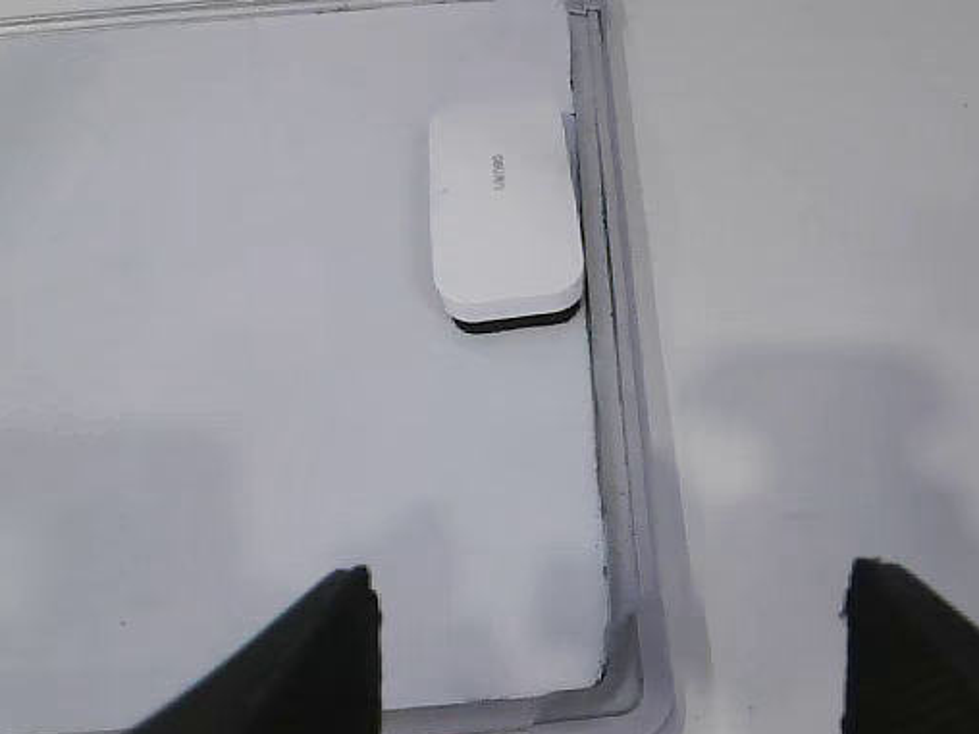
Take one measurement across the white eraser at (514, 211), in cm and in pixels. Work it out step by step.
Real span ≈ 6.1 cm
Edge pixels: (431, 222), (576, 204)
Span in pixels = √((576 − 431)² + (222 − 204)²) = 146 px
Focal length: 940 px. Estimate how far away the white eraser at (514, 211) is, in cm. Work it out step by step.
Distance from the camera = focal length × real span / span in pixels = 940 × 6.1 / 146 = 39.3 cm
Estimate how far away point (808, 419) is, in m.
0.38
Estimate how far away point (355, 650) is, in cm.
10.9
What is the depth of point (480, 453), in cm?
36.8
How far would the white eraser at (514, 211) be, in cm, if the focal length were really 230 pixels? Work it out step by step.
Distance from the camera = focal length × real span / span in pixels = 230 × 6.1 / 146 = 9.6 cm
